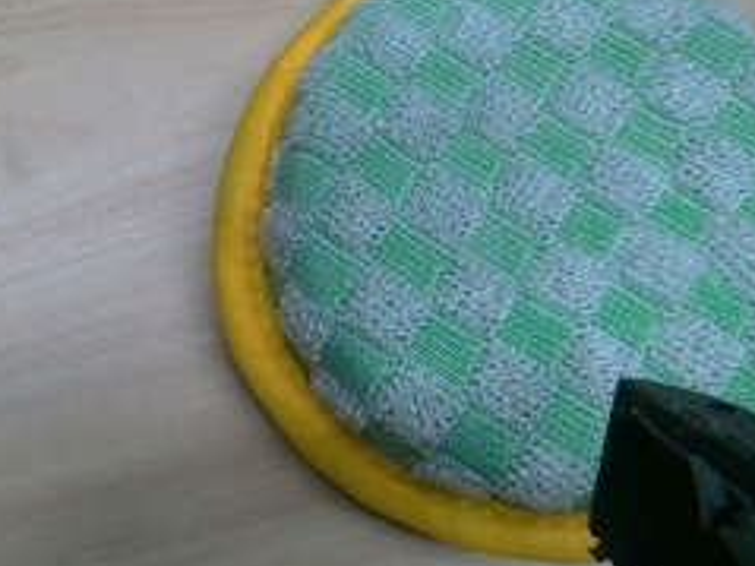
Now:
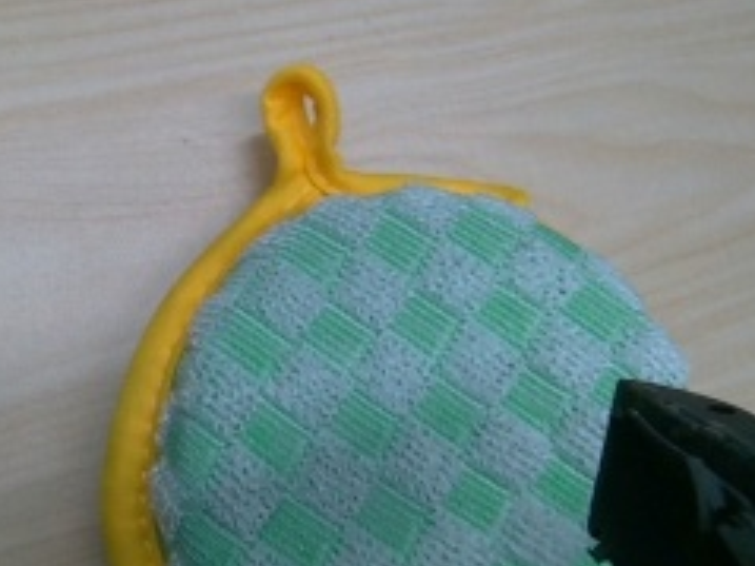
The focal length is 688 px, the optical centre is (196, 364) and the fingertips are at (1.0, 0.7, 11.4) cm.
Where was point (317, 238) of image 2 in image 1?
out of view
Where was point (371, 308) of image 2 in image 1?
[477, 51]
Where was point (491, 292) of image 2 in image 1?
[600, 33]
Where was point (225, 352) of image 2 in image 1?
[334, 90]
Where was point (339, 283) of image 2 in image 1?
[445, 28]
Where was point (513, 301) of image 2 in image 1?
[624, 42]
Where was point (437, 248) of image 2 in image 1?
out of view
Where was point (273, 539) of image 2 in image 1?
[388, 259]
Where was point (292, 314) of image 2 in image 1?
[399, 55]
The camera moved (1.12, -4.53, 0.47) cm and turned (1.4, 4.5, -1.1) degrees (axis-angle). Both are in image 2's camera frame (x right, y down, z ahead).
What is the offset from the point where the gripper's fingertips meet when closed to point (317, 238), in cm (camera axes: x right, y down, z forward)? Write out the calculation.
Match in image 1: out of view, so can't triangulate
Depth by eye ≈ 13.6 cm
Right of the camera = (x - centre x) * depth / focal length = (317 - 196) * 13.6 / 688 = 2.4 cm
Down from the camera = (y - centre y) * depth / focal length = (238 - 364) * 13.6 / 688 = -2.5 cm
Offset = (right, down, depth) - fingertips = (2.4, -2.5, 13.6) - (1.0, 0.7, 11.4) = (1.4, -3.2, 2.2) cm
Would the fingertips close on that exact spot? no
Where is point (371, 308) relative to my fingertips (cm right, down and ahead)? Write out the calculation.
Match in image 1: (477, 51)
Lens distortion: small
Without the rotation = (477, 51) rotated by (-1.4, -4.5, 1.1) degrees = (419, 84)
Disparity in y = 84 - 308 = -224 px
Pixels from centre = 84 - 364 = -280 px
Depth = (focal length * move down - pixels from centre * move ahead) / disparity = (688 * (-4.53) - (-280) * 0.47) / (-224) = (-3116.64 - (-131.6)) / (-224) = -2985.04 / (-224) = 13.3 cm
Right of the camera = (x - centre x) * depth / focal length = (371 - 196) * 13.3 / 688 = 3.4 cm
Down from the camera = (y - centre y) * depth / focal length = (308 - 364) * 13.3 / 688 = -1.1 cm
Offset = (right, down, depth) - fingertips = (3.4, -1.1, 13.3) - (1.0, 0.7, 11.4) = (2.4, -1.8, 1.9) cm
Would the fingertips close on that exact spot? no
